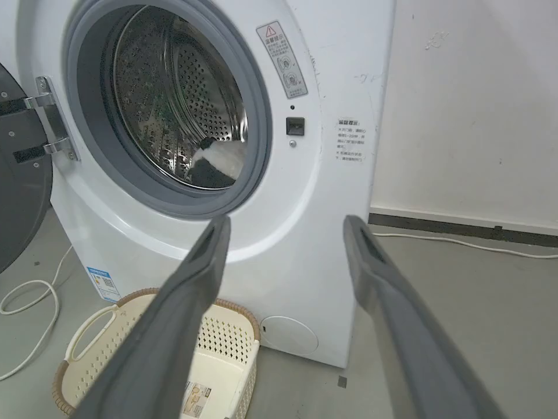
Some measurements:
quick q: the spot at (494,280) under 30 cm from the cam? no
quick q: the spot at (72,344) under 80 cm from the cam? yes
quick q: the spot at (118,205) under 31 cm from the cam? no
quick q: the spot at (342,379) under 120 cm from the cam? yes
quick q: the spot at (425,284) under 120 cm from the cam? yes
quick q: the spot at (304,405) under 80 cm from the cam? yes
